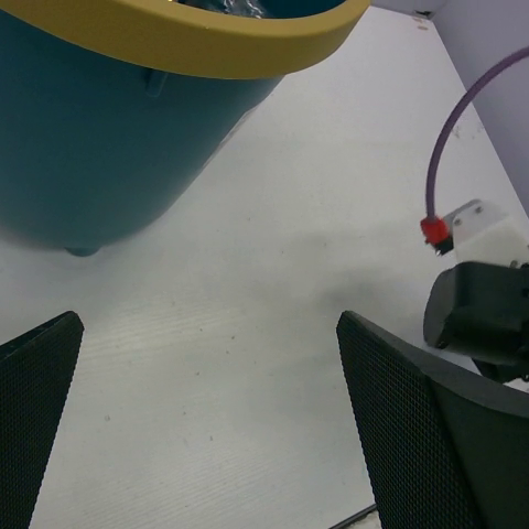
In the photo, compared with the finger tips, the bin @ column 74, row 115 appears higher.
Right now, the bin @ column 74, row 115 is 0.111 meters from the gripper tips.
